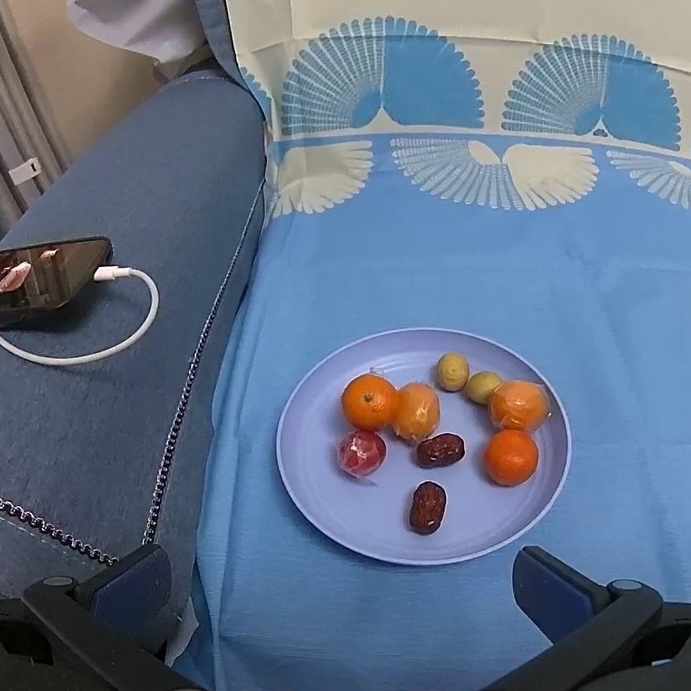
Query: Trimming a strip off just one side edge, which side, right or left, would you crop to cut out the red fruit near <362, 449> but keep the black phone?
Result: right
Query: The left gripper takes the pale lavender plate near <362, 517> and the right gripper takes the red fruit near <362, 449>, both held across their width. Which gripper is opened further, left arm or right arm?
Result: left arm
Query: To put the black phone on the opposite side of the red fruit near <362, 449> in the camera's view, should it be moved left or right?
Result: right
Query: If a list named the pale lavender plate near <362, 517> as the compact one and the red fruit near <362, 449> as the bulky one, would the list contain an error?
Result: yes
